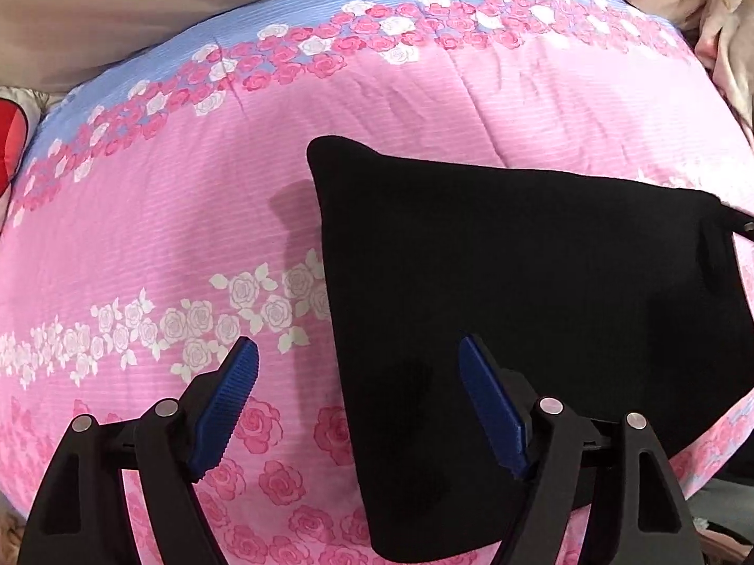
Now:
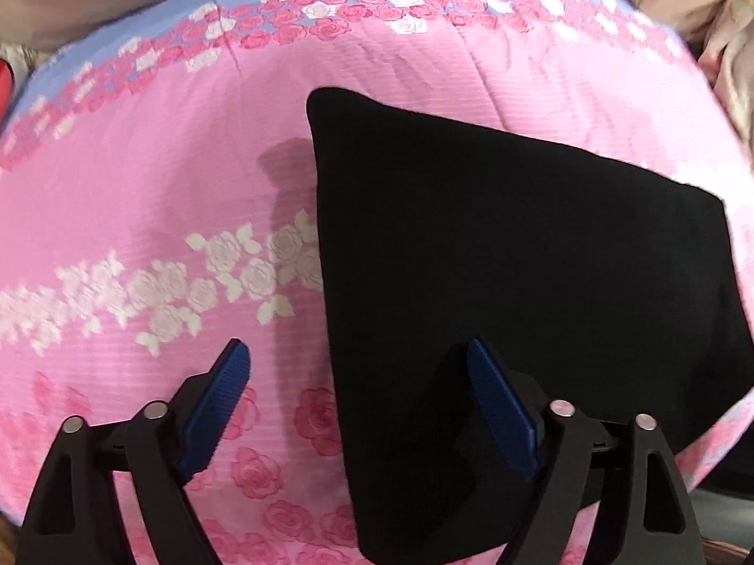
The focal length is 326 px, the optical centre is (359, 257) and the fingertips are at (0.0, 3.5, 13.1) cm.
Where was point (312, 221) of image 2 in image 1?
[319, 258]
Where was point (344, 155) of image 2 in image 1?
[343, 200]
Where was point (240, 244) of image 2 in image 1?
[258, 282]
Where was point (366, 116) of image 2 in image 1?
[361, 161]
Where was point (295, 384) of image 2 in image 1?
[313, 404]
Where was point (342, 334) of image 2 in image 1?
[346, 352]
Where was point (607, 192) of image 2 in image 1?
[594, 211]
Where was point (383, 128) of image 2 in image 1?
[376, 172]
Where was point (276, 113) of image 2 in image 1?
[282, 155]
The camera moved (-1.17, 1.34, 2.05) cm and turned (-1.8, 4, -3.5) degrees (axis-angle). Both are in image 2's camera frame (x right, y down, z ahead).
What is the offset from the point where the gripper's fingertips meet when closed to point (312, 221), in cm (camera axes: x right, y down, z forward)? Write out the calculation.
In image 1: (319, 258)
Lens distortion: small
Without the rotation = (319, 258) rotated by (1.8, -4, 3.5) degrees = (296, 245)
Parallax in y = 245 - 221 = 24 px
Pixels from centre = 245 - 257 = -12 px
Depth = (focal length * move down - pixels from centre * move ahead) / parallax = (326 * 1.34 - (-12) * 2.05) / 24 = (436.84 - (-24.6)) / 24 = 461.44 / 24 = 19.2 cm
Right of the camera = (x - centre x) * depth / focal length = (312 - 359) * 19.2 / 326 = -2.8 cm
Down from the camera = (y - centre y) * depth / focal length = (221 - 257) * 19.2 / 326 = -2.1 cm
From the fingertips = (right, down, depth) - fingertips = (-2.8, -2.1, 19.2) - (0.0, 3.5, 13.1) = (-2.8, -5.6, 6.1) cm
Would closing now pinch that exact spot? no
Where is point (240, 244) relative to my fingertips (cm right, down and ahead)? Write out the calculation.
In image 1: (258, 282)
Lens distortion: too large to triangulate
Depth by eye: about 18.4 cm
Right of the camera: about -7.1 cm
Down from the camera: about -0.8 cm
From the fingertips = (right, down, depth) - fingertips = (-7.1, -0.8, 18.4) - (0.0, 3.5, 13.1) = (-7.1, -4.3, 5.3) cm
Would closing now pinch that exact spot? no
